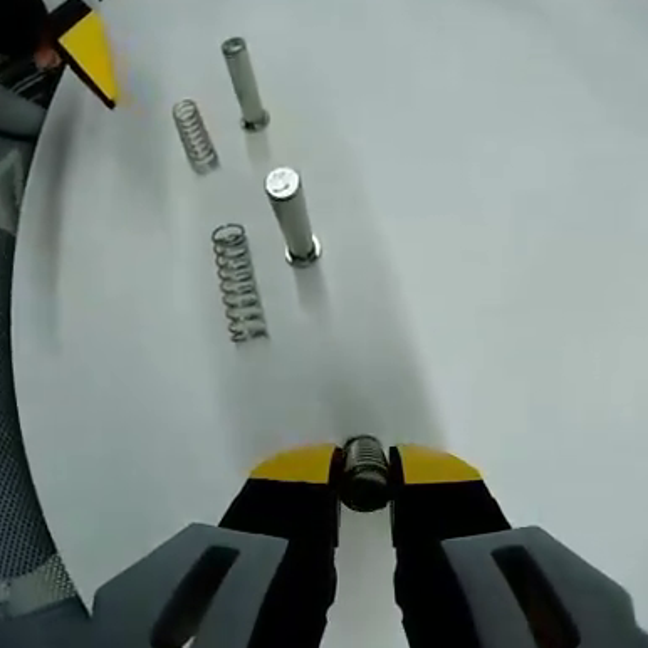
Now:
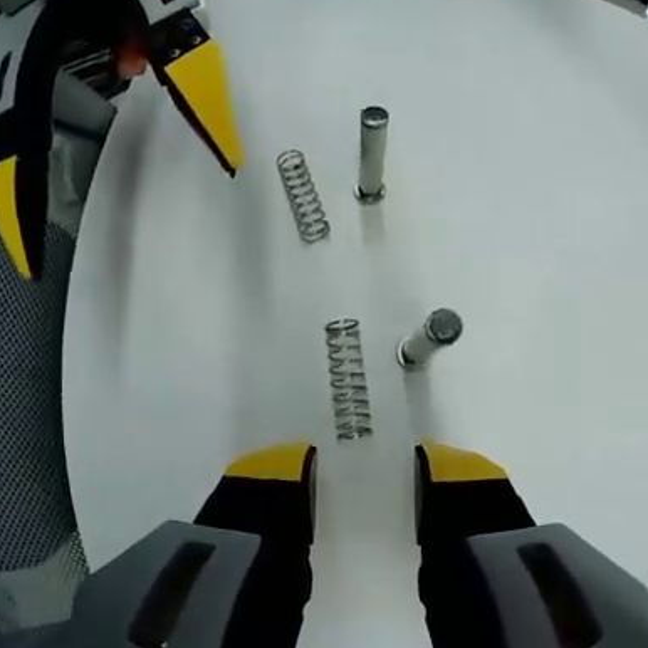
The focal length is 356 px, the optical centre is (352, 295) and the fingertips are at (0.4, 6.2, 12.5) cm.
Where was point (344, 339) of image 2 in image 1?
[232, 247]
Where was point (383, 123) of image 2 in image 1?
[242, 48]
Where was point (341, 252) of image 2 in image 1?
[229, 174]
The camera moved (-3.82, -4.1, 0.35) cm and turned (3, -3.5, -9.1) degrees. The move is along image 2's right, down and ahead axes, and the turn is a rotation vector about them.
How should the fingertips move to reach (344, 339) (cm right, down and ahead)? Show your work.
Same point in image 1: (232, 247)
Lens distortion: small
Without the rotation = (232, 247) rotated by (-3, 3.5, 9.1) degrees = (264, 250)
Disparity in y = 250 - 339 = -89 px
Pixels from centre = 250 - 295 = -45 px
Depth = (focal length * move down - pixels from centre * move ahead) / disparity = (356 * (-4.1) - (-45) * 0.35) / (-89) = (-1459.6 - (-15.75)) / (-89) = -1443.85 / (-89) = 16.2 cm
Right of the camera = (x - centre x) * depth / focal length = (344 - 352) * 16.2 / 356 = -0.4 cm
Down from the camera = (y - centre y) * depth / focal length = (339 - 295) * 16.2 / 356 = 2.0 cm
Offset = (right, down, depth) - fingertips = (-0.4, 2.0, 16.2) - (0.4, 6.2, 12.5) = (-0.8, -4.2, 3.7) cm
Is that point where the fingertips would close? no
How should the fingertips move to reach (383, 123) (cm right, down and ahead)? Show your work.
Same point in image 1: (242, 48)
Lens distortion: too large to triangulate
Estimated depth ≈ 13.1 cm
Right of the camera ≈ 1.3 cm
Down from the camera ≈ -6.9 cm
Offset = (right, down, depth) - fingertips = (1.3, -6.9, 13.1) - (0.4, 6.2, 12.5) = (0.9, -13.1, 0.6) cm
Is that point where the fingertips would close? no
